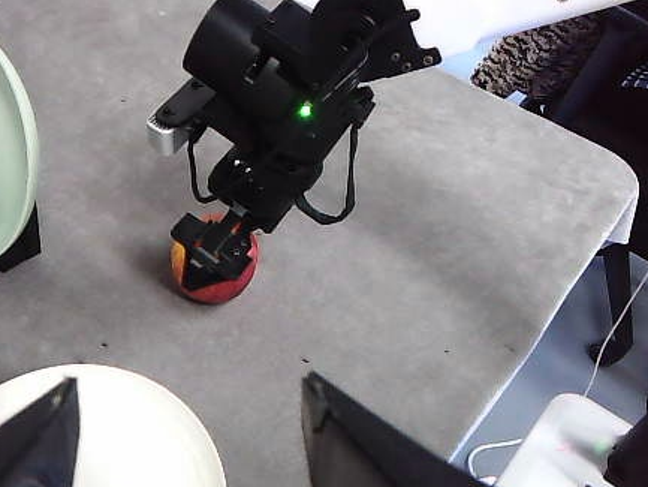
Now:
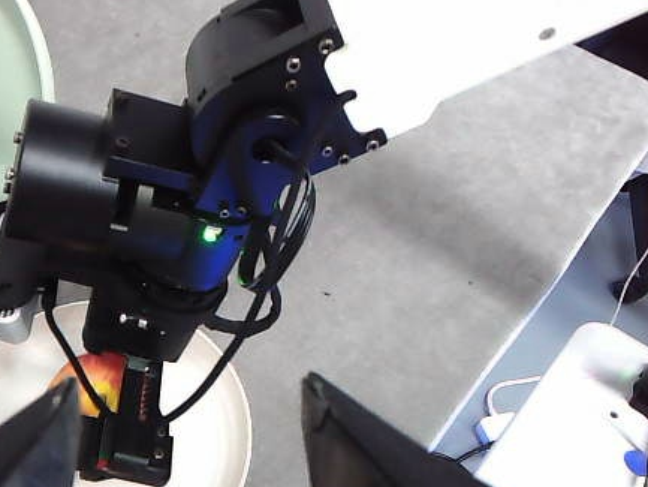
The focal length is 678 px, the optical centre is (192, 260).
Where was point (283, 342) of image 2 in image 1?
[261, 410]
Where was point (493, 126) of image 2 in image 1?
[467, 196]
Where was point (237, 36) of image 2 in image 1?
moved
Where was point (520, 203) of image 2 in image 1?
[494, 271]
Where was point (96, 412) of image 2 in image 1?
hidden
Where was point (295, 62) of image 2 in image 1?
moved
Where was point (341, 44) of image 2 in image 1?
moved
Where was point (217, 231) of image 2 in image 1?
moved
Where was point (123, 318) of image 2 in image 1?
moved
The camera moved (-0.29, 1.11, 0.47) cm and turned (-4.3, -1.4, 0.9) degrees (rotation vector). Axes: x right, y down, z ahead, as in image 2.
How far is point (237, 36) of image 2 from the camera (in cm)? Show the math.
Match in image 1: it moved, so can't triangulate
Estimated depth ≈ 25.9 cm
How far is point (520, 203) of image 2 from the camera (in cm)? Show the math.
Match in image 1: (494, 271)
Lens distortion: small
With the camera's turn undone = (494, 271) rotated by (4.3, 1.4, -0.9) degrees = (514, 215)
Disparity in y = 215 - 203 = 12 px
Pixels from centre = 215 - 260 = -45 px
Depth = (focal length × move down - pixels from centre × move ahead) / disparity = (678 × 1.11 - (-45) × 0.47) / 12 = (752.58 - (-21.15)) / 12 = 773.73 / 12 = 64.5 cm
